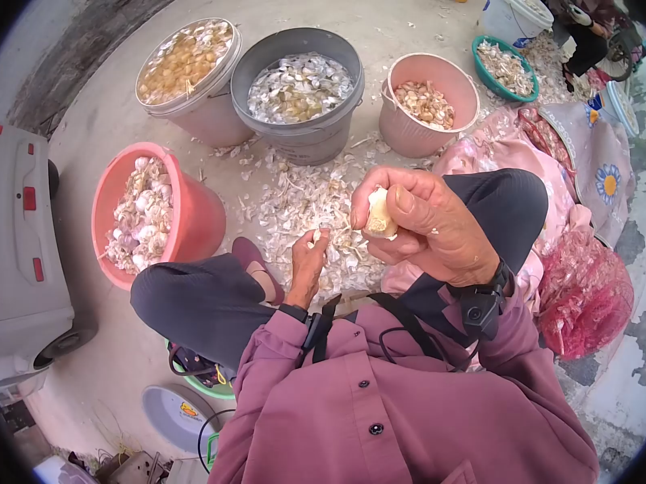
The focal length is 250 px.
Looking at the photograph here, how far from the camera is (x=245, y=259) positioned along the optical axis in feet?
2.35

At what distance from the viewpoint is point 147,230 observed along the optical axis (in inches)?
17.92

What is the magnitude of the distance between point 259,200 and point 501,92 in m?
0.99

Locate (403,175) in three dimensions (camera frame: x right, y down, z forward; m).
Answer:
(0.056, -0.046, 0.162)

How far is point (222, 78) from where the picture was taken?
433 mm

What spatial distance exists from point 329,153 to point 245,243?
1.215ft

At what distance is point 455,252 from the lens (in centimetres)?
15.4

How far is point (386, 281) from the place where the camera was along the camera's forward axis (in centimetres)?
68.3

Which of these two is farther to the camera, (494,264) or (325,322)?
(325,322)

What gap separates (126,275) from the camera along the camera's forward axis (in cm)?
48.5

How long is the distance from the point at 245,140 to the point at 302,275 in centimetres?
56.5

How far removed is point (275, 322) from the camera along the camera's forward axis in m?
0.37

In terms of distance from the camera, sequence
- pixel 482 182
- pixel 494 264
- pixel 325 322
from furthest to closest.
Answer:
pixel 325 322 → pixel 482 182 → pixel 494 264

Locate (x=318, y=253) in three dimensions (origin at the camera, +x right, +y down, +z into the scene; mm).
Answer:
(-7, 20, 427)

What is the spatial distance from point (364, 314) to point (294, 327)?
11.6 cm

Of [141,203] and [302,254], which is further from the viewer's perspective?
[141,203]

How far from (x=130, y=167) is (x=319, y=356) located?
2.041 feet

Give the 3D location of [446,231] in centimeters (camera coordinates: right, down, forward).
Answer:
(8.0, -0.7, 14.8)

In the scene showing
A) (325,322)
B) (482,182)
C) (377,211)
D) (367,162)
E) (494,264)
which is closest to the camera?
(377,211)

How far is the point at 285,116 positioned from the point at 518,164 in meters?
0.72

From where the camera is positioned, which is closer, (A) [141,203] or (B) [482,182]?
(B) [482,182]

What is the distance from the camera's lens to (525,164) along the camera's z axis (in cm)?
56.3

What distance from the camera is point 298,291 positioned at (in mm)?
402
